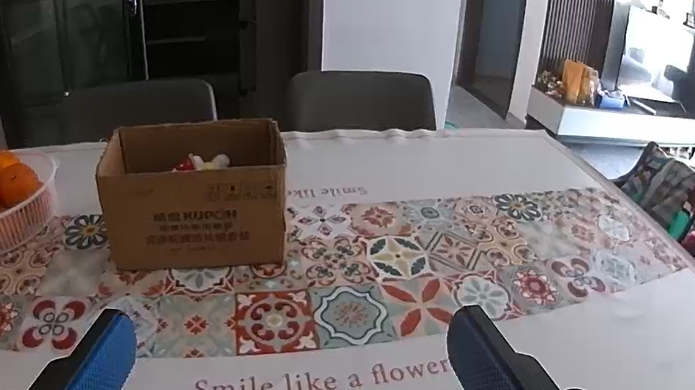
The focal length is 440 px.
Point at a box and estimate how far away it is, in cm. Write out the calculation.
Position in the image: (198, 207)
Edge pixels: (99, 200), (284, 190)
Span in the image = sqrt((284 - 99)^2 + (200 - 190)^2) = 185 px
Actual span: about 23.0 cm
Depth = focal length * actual span / span in the image = 440 * 23.0 / 185 = 54.7 cm
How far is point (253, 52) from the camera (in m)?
1.90
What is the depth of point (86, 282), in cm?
54.3
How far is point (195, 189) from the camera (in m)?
0.51
